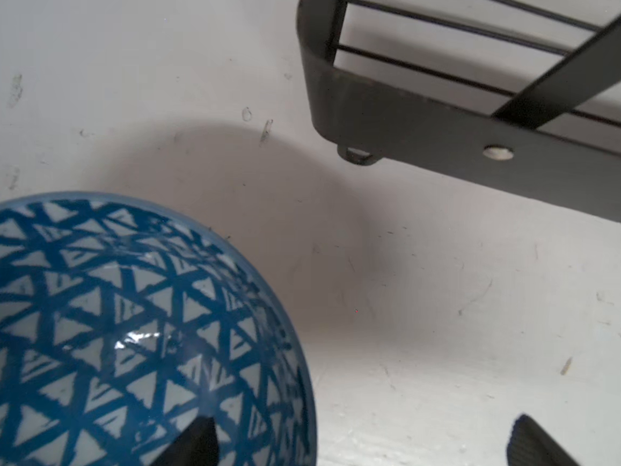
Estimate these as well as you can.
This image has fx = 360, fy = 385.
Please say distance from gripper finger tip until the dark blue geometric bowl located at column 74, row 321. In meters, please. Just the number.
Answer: 0.104
